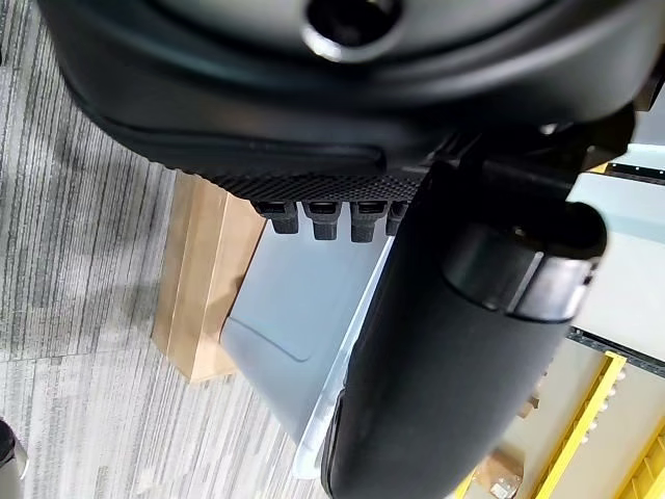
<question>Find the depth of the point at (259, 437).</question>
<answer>105.3 centimetres.</answer>
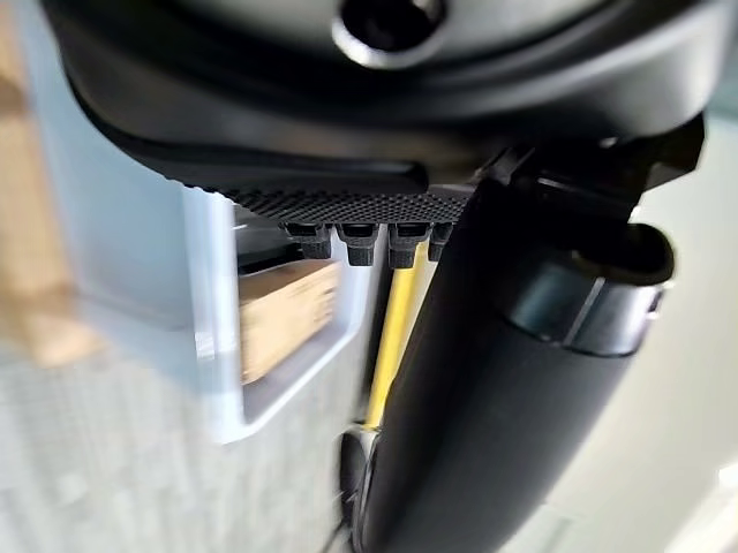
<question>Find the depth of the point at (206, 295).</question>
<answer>33.9 centimetres.</answer>
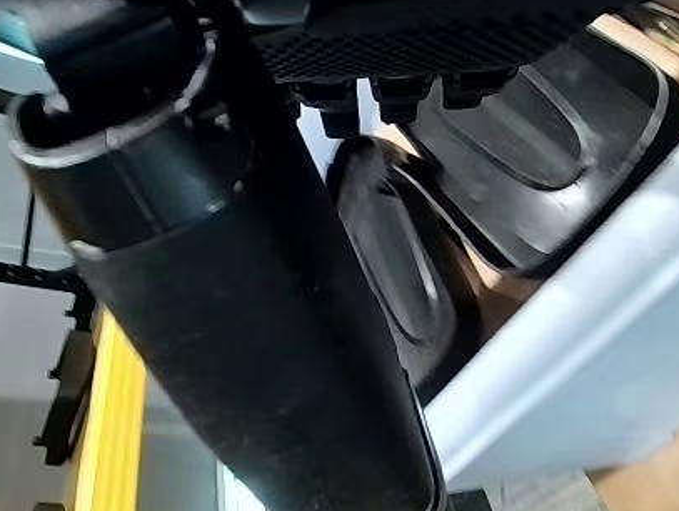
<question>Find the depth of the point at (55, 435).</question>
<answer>73.2 centimetres.</answer>
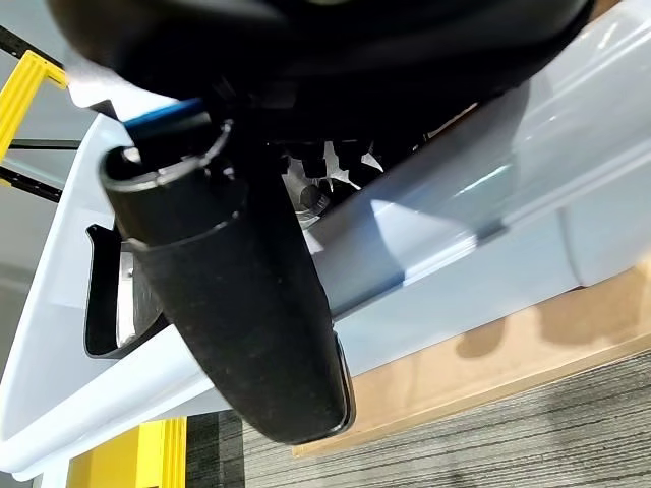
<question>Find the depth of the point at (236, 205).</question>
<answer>5.8 centimetres.</answer>
